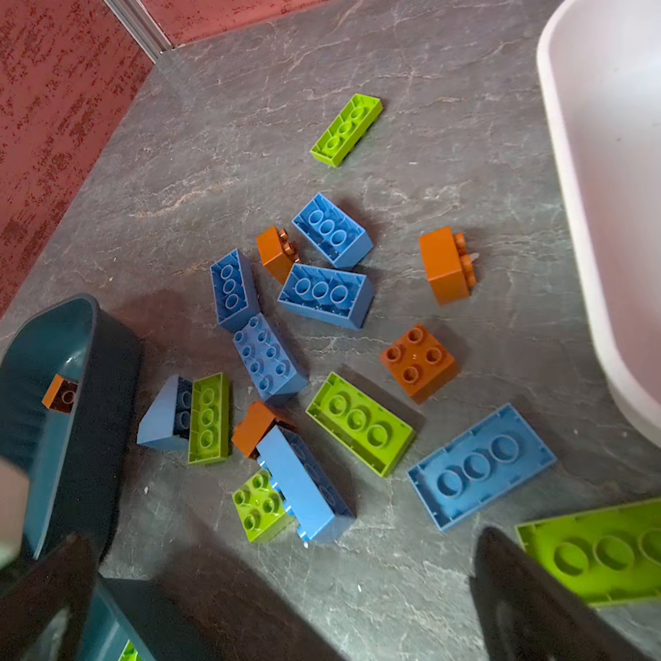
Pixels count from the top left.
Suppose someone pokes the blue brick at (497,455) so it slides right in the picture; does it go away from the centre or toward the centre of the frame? away from the centre
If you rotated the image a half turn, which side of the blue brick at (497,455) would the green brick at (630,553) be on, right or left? left
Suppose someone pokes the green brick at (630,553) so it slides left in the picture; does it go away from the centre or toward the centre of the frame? toward the centre
